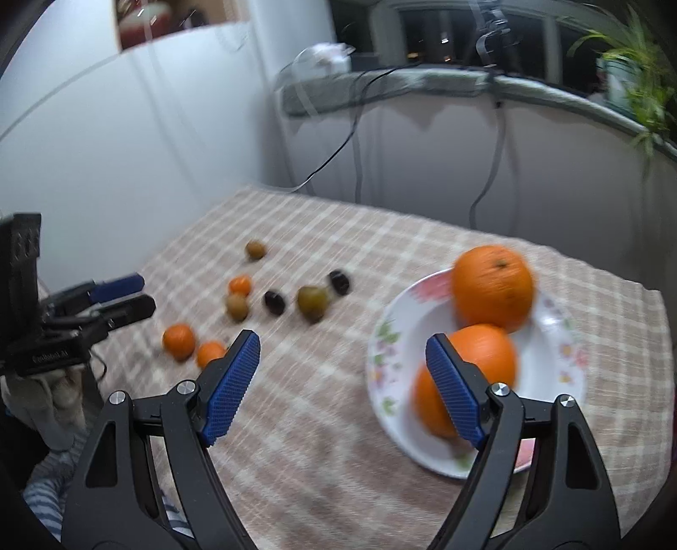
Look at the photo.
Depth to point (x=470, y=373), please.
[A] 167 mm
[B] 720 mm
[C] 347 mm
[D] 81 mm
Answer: D
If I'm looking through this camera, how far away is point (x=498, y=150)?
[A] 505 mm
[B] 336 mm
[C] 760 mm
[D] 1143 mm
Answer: B
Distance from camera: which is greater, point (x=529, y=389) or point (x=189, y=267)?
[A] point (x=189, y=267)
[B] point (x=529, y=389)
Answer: A
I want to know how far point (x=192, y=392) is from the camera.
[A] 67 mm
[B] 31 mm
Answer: A
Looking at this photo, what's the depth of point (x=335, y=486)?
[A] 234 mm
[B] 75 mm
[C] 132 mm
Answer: C
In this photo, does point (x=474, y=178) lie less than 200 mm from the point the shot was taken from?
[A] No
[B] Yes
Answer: A
